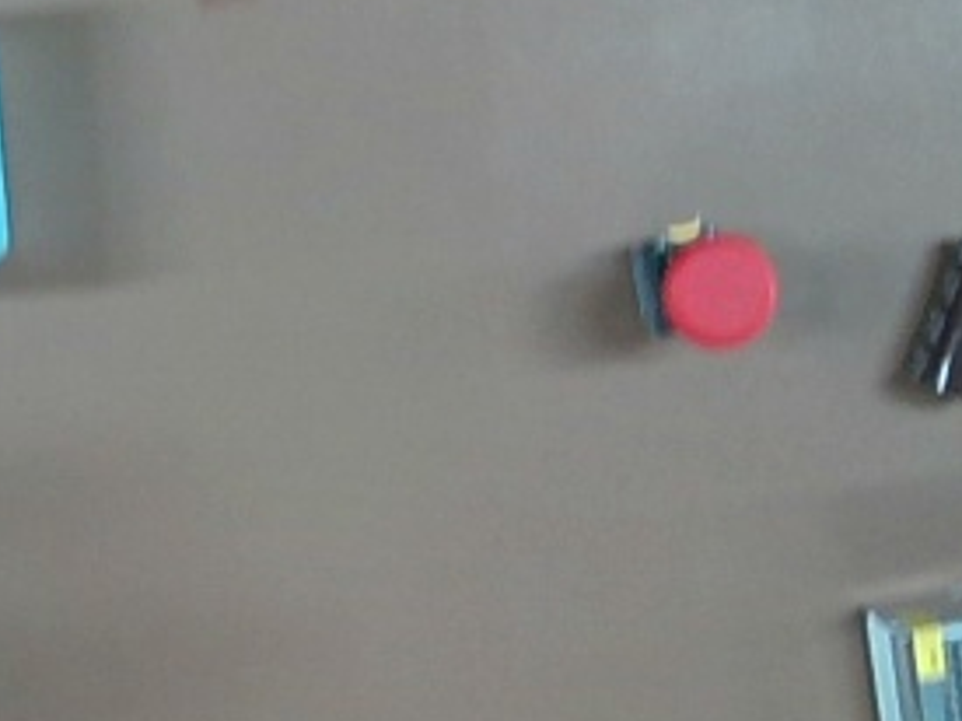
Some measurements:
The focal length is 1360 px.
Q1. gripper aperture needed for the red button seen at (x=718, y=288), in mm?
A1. 38 millimetres

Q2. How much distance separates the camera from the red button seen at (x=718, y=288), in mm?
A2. 457 millimetres

